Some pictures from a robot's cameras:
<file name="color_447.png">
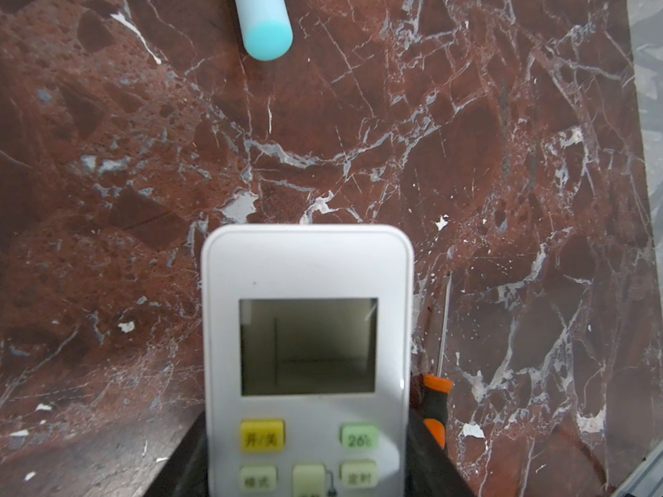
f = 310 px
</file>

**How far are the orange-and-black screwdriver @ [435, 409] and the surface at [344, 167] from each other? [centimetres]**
~16.4 centimeters

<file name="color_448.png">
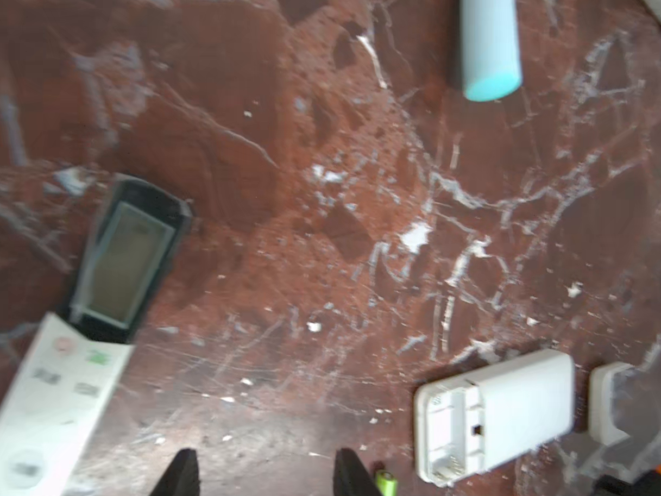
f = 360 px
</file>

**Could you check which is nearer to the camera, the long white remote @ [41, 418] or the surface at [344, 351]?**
The long white remote @ [41, 418]

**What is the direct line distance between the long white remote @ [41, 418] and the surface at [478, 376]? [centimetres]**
~22.6 centimeters

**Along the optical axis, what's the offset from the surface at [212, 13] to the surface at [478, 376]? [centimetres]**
~8.3 centimeters

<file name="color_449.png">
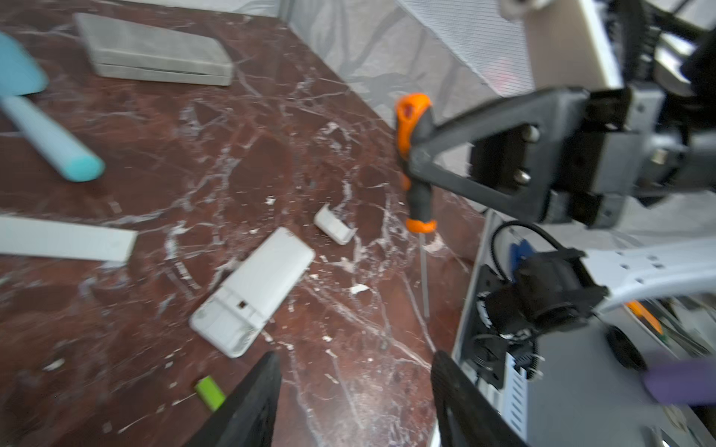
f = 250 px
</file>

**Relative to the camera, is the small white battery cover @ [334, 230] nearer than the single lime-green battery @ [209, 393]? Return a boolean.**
False

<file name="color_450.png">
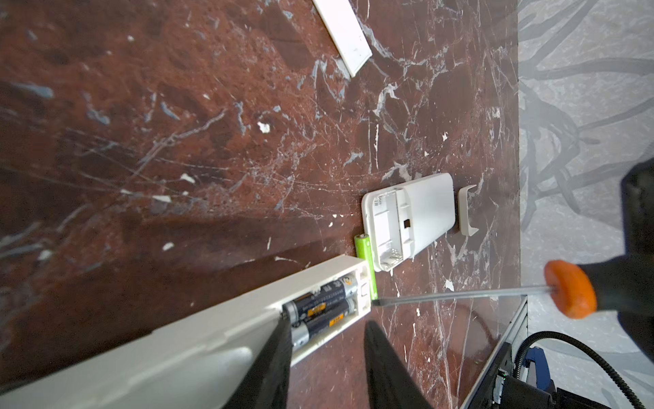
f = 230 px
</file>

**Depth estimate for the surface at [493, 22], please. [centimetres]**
~38.2 centimeters

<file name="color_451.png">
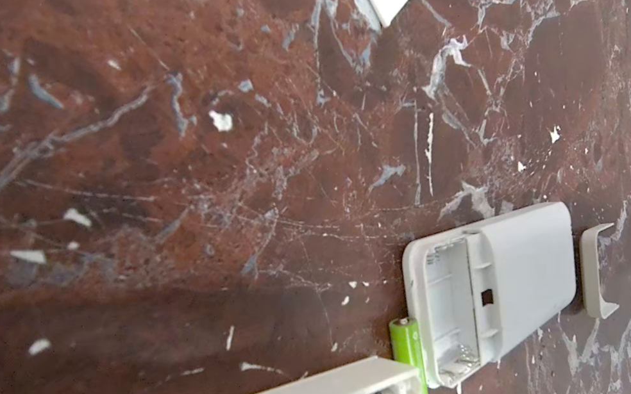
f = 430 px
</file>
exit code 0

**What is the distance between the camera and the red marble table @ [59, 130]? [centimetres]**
~9.6 centimeters

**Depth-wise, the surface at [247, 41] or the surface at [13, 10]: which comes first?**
The surface at [13, 10]

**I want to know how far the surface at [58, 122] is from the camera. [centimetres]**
~9.6 centimeters

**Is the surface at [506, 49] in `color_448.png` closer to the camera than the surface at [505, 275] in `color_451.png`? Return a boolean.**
False

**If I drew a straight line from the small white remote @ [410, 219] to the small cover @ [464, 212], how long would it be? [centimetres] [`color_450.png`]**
~14.1 centimeters

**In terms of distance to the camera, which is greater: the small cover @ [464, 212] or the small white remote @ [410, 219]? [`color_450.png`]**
The small cover

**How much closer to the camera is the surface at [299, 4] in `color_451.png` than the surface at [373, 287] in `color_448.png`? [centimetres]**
6.5 centimeters

